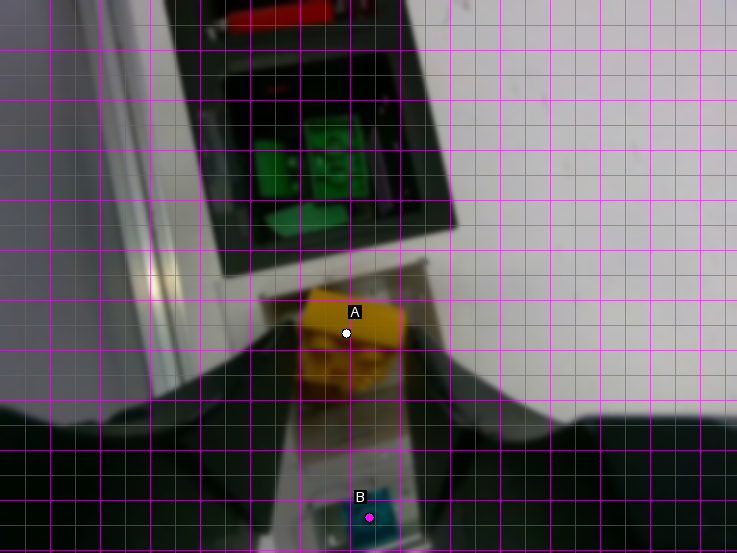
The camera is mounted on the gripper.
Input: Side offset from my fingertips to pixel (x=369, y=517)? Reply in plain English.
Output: It comes to 0.3 in to the right.
